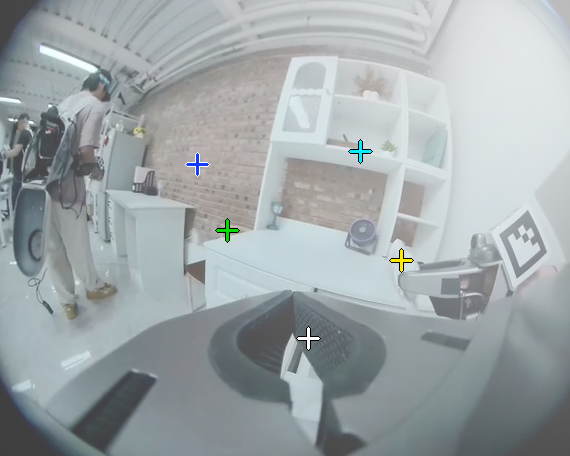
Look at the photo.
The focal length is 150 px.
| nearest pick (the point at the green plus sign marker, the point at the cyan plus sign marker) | point at the cyan plus sign marker |
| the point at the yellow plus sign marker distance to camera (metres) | 0.168 |
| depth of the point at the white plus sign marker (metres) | 0.082 |
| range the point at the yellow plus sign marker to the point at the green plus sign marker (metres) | 1.148 |
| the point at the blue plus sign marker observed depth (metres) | 1.251 |
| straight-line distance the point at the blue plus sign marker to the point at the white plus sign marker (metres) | 1.618 |
